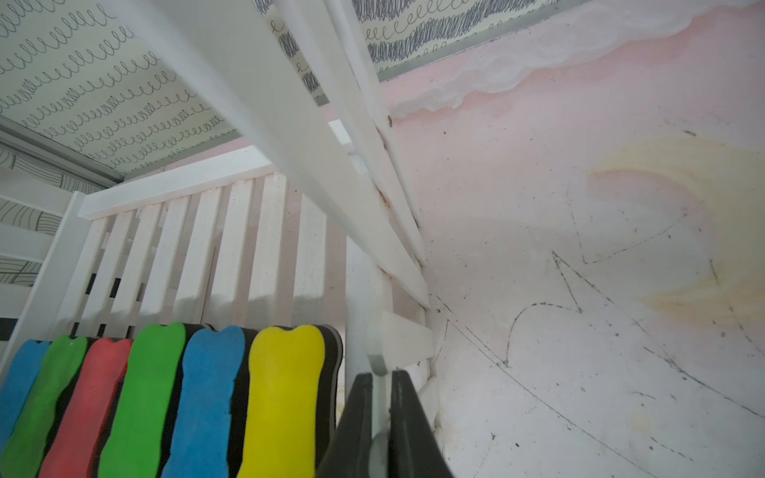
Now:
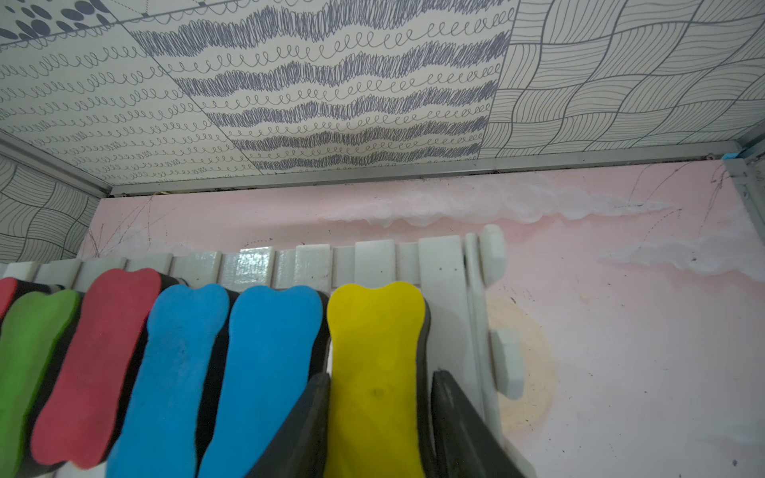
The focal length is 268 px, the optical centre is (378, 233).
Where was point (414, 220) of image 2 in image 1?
[494, 87]
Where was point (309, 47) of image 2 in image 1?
out of view
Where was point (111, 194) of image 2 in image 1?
[124, 183]
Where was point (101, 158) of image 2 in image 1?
[103, 131]
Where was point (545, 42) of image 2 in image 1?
out of view
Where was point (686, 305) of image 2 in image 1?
out of view
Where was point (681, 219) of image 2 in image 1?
out of view
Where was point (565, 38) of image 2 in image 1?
out of view
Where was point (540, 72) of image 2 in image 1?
out of view
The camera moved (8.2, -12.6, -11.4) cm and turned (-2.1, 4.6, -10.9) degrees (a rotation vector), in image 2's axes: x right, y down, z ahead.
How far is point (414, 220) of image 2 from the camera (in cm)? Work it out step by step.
Match in image 1: (494, 87)
Lens distortion: small, but non-square pixels can throw off triangulation
Estimated depth ≈ 43.4 cm
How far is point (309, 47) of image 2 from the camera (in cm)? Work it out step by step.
Match in image 1: out of view, so can't triangulate
Estimated depth ≈ 30.2 cm
